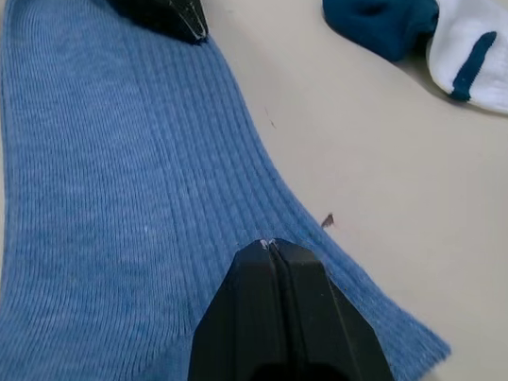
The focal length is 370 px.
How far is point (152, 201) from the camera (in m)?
0.108
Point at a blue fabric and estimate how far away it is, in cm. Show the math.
Position in the image: (384, 20)
Opposite edges: (329, 24), (435, 24)
Apparent size = 435 - 329 = 106 px
Actual size ≈ 4.9 cm
Depth = focal length × actual size / apparent size = 370 × 4.9 / 106 = 17.1 cm
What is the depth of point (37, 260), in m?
0.094
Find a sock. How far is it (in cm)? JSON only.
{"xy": [485, 49], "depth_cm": 16.6}
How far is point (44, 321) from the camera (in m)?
0.087
